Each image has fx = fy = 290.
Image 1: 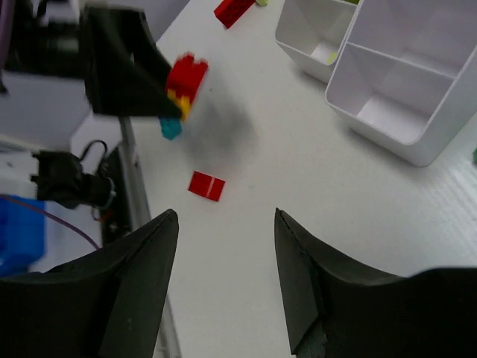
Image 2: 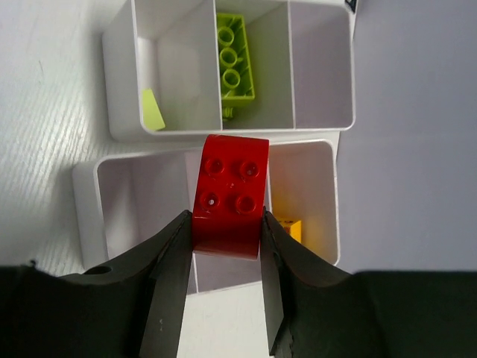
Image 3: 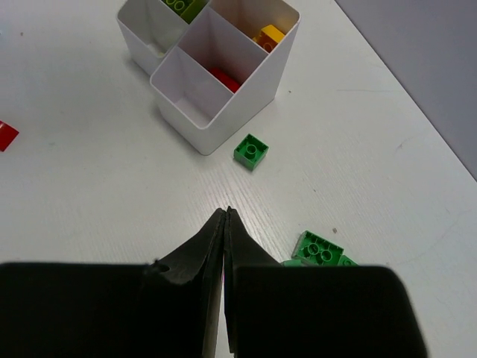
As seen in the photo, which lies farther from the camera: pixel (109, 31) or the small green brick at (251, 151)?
pixel (109, 31)

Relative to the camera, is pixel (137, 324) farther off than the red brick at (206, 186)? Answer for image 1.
nope

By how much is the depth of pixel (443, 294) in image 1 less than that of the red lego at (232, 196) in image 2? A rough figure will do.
0.10 meters

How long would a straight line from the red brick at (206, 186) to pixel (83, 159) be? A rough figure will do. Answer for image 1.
roughly 0.49 meters

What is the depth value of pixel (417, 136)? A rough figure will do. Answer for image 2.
roughly 0.38 meters

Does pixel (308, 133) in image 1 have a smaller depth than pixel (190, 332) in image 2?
nope

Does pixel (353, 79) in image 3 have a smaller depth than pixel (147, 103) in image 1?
nope

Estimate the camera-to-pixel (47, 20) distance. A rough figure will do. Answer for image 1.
roughly 0.30 meters

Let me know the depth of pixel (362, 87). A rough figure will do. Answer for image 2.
roughly 0.45 meters

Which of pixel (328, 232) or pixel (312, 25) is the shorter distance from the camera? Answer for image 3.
pixel (328, 232)

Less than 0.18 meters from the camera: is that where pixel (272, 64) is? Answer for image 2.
nope

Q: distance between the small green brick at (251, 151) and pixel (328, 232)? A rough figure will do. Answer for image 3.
roughly 0.14 meters

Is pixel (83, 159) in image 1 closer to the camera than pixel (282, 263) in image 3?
nope

